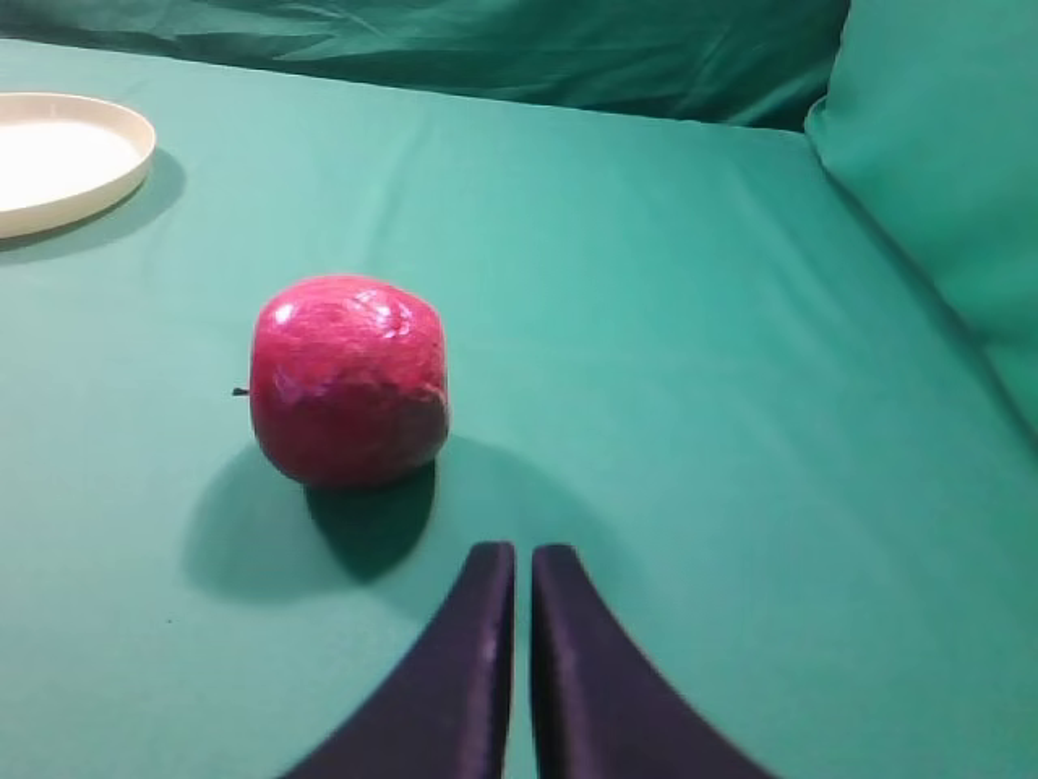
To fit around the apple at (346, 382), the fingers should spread 6.7 centimetres.
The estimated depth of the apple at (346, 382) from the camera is 26.8 centimetres.
